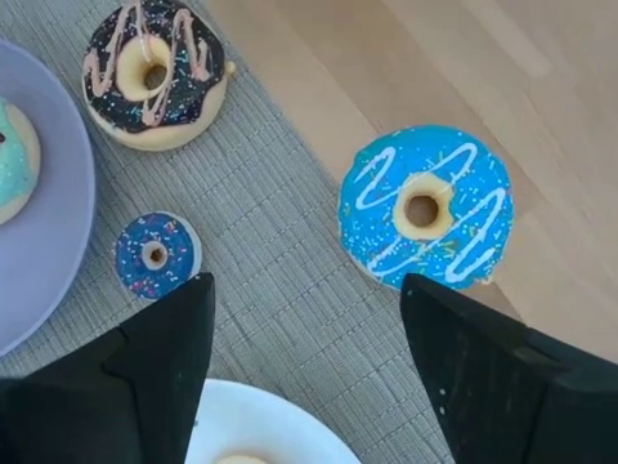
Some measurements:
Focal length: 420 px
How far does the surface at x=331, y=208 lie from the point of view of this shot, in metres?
It's 0.235 meters away.
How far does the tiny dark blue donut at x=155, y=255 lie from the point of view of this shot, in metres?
It's 0.226 meters away.
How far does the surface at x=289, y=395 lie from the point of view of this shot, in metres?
It's 0.228 meters away.
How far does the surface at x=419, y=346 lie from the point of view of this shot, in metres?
It's 0.097 meters away.
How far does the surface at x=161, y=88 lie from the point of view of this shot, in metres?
It's 0.217 meters away.
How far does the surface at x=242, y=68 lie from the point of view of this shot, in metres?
It's 0.243 meters away.
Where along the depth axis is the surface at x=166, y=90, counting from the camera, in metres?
The camera is 0.213 meters from the surface at x=166, y=90.
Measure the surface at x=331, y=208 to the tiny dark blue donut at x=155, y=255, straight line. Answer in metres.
Close to 0.103 meters.
